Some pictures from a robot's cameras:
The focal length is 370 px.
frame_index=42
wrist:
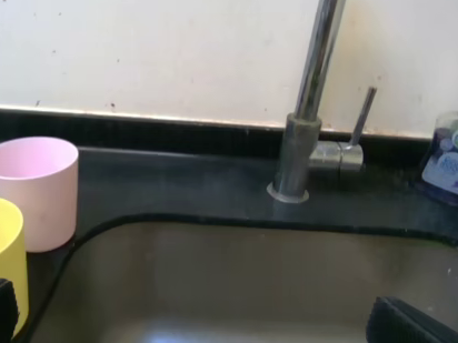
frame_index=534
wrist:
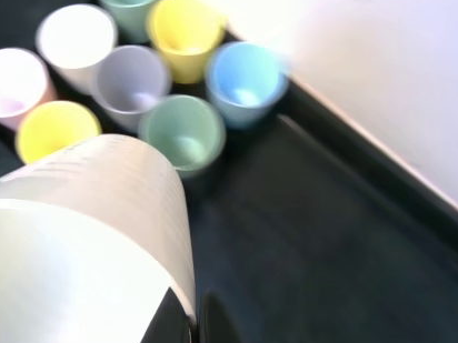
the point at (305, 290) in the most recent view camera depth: 40.7 centimetres
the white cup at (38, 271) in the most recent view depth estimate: 10.7 centimetres
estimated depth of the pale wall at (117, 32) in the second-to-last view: 42.9 centimetres
